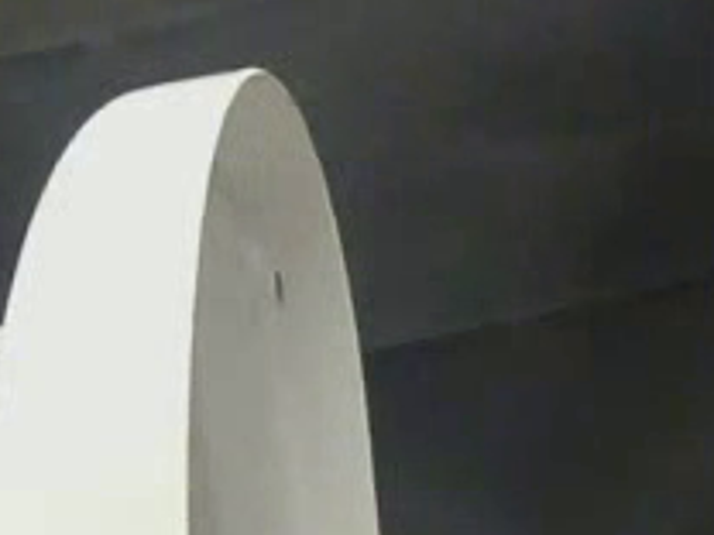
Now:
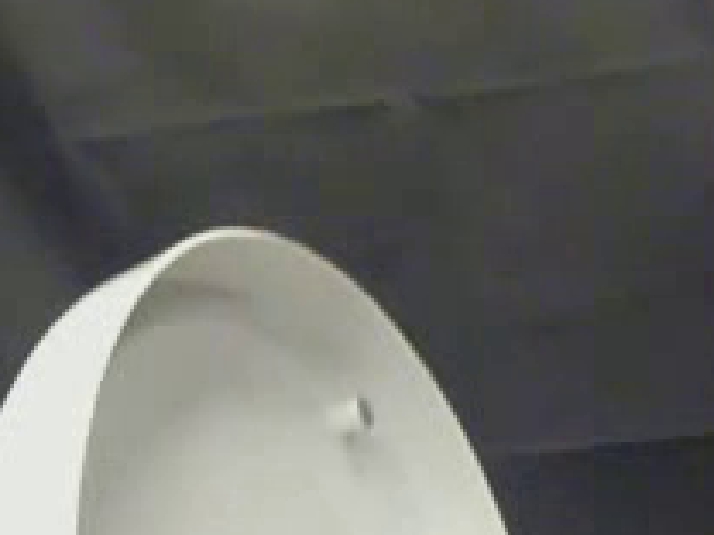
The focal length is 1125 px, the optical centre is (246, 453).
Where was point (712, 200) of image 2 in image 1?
[414, 112]
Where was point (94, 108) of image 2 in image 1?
out of view
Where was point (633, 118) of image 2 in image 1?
[328, 37]
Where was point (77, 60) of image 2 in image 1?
out of view
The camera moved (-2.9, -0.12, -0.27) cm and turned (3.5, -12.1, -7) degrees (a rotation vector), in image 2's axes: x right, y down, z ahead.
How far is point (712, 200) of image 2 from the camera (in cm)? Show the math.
Same point in image 1: (414, 112)
Lens distortion: too large to triangulate
Depth by eye ≈ 97.7 cm
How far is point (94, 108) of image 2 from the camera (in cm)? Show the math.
Same point in image 1: out of view, so can't triangulate
Depth by eye ≈ 103.0 cm
